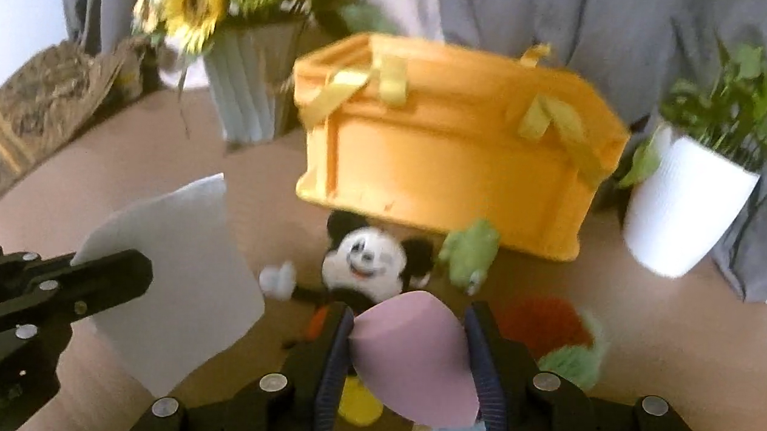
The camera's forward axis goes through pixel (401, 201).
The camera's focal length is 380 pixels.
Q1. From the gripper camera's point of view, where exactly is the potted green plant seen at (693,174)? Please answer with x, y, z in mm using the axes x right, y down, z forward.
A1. 266, -36, 272

